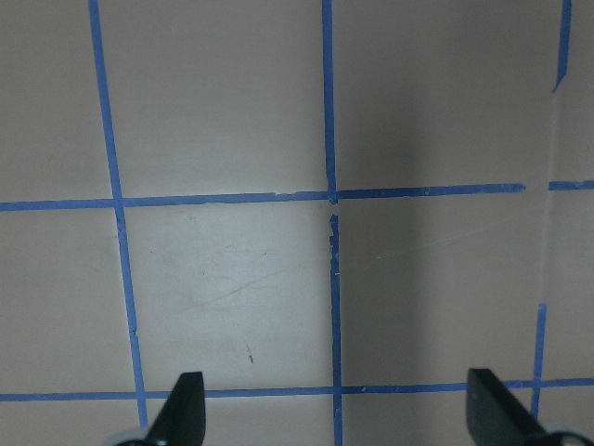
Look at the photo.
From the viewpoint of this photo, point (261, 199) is 48 cm away.
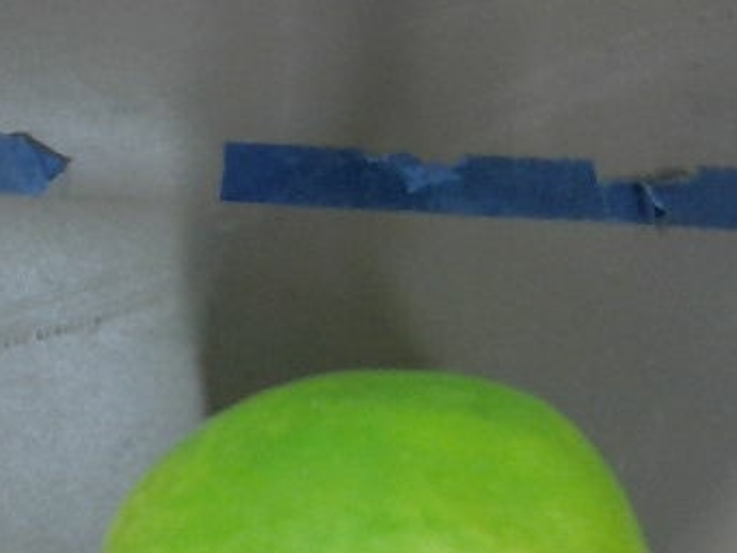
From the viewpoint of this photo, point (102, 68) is 16 cm away.
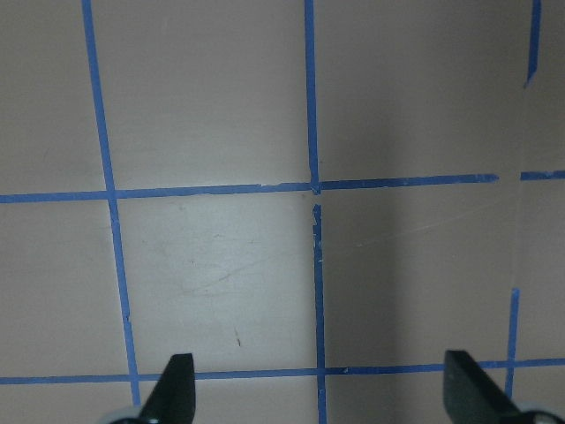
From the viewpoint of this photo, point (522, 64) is 45 cm away.
